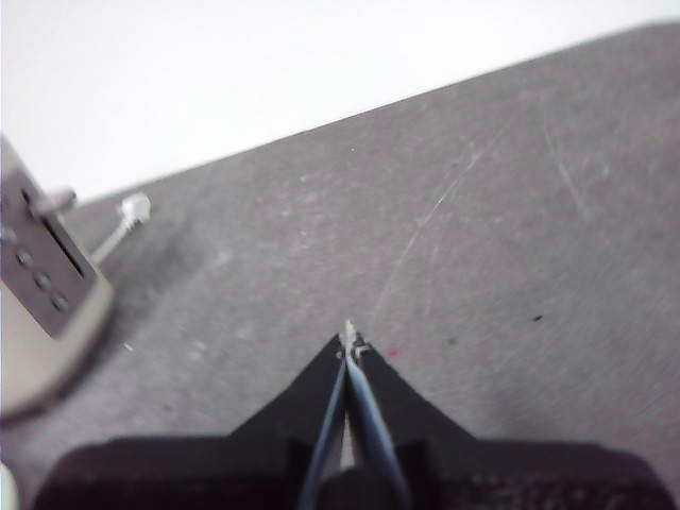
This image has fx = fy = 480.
### I'd like to know which is nearer the camera: pixel (545,256) or pixel (502,221).
Pixel (545,256) is the nearer one.

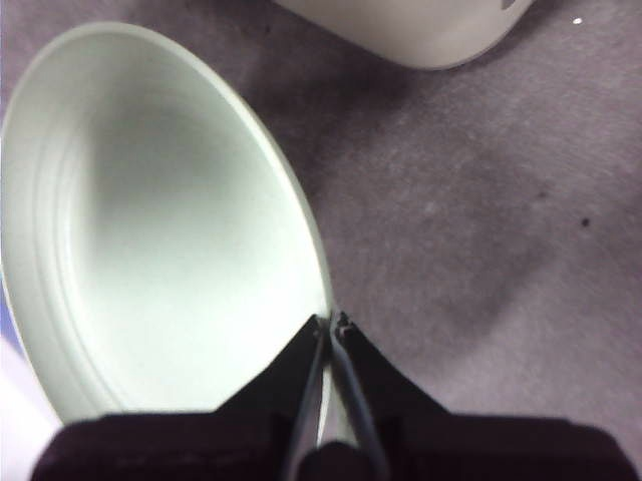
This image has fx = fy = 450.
### I'd like to know which is nearer the camera: pixel (466,214) or the toaster at (421,24).
The toaster at (421,24) is the nearer one.

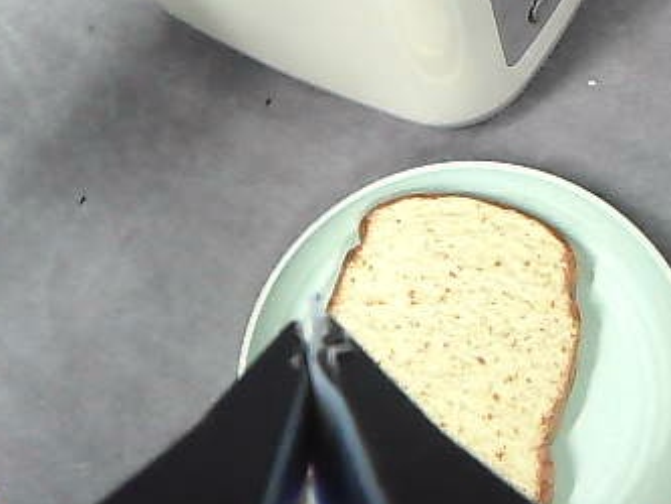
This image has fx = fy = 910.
### I'd like to know which is nearer the camera: pixel (168,103) or pixel (377,180).
Pixel (377,180) is the nearer one.

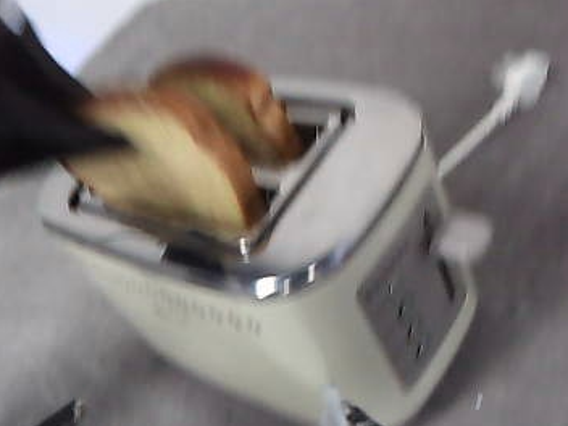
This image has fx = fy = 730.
### I'd like to know which is nearer the camera: pixel (522,252) or pixel (247,213).
Pixel (247,213) is the nearer one.

